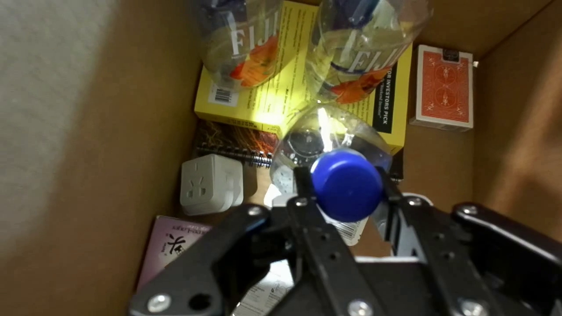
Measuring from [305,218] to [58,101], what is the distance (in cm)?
11.2

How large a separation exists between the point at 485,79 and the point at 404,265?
1.123ft

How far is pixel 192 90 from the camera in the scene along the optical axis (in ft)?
0.99

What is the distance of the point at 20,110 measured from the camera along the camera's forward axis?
0.381 ft

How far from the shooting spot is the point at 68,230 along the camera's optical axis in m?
0.16

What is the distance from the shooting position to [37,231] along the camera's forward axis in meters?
0.14

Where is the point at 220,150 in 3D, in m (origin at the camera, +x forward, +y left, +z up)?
(0.324, 0.063, 0.008)

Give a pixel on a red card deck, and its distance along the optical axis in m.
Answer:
(444,88), 0.348 m

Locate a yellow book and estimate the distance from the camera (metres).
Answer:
[264, 105], 0.309 metres

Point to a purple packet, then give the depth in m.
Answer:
(171, 245), 0.257 m

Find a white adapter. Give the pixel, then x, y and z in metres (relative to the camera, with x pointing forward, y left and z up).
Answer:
(211,184), at (0.272, 0.061, -0.022)

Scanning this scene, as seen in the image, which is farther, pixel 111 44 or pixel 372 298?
pixel 111 44

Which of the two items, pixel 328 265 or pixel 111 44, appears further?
pixel 111 44

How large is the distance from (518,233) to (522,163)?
22.3cm

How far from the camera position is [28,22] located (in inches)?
4.38

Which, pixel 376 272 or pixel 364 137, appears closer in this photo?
pixel 376 272

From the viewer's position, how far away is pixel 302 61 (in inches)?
12.67

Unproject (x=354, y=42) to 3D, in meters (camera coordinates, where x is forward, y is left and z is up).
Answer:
(0.212, -0.047, 0.076)

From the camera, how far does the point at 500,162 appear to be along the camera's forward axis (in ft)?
1.02

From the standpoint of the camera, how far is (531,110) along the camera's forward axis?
28.5 cm

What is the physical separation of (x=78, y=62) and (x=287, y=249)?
4.74 inches
